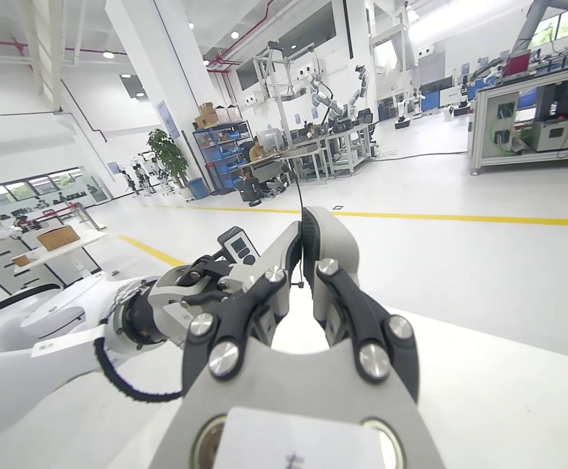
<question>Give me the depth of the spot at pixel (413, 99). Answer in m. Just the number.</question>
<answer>5.38</answer>
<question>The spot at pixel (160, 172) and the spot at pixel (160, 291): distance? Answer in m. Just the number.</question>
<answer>6.98</answer>
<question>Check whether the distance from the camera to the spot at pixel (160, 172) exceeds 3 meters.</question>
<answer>Yep.</answer>
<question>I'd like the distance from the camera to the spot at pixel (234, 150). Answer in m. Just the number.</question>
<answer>4.79</answer>
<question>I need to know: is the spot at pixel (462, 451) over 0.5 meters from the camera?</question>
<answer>Nope.</answer>
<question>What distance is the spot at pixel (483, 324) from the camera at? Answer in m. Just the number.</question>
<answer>0.99</answer>
